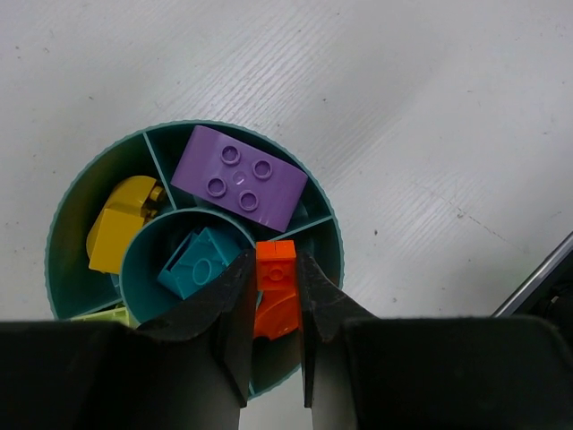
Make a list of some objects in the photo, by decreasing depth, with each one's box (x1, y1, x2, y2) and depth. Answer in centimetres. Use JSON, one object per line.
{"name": "yellow toy block", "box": [86, 176, 165, 274], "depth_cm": 20.2}
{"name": "round green divided tray", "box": [45, 121, 343, 394], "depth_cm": 18.5}
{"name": "teal toy block", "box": [158, 228, 240, 299], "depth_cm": 17.3}
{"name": "purple toy block", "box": [171, 125, 307, 232], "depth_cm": 16.1}

